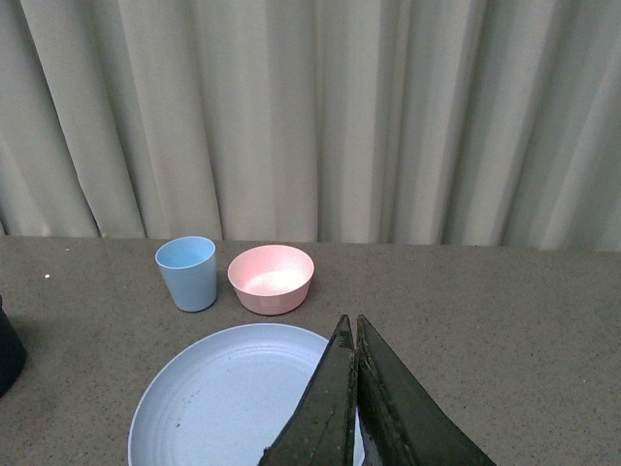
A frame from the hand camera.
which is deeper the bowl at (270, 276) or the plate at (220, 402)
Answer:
bowl
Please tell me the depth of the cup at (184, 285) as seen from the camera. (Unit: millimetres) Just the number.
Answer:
495
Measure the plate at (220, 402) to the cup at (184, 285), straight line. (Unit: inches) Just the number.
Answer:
6.4
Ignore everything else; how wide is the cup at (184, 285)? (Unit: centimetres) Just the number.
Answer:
6.8
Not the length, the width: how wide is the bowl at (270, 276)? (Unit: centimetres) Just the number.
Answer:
11.2
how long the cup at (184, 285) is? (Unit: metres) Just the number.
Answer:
0.101
